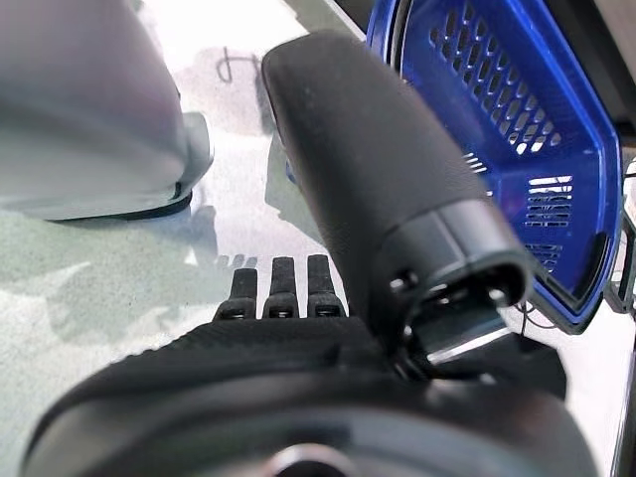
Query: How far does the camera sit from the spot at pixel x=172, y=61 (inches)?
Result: Approximately 18.7in.
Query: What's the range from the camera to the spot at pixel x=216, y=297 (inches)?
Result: Approximately 19.2in.
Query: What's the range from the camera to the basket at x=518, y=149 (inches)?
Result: Approximately 20.4in.
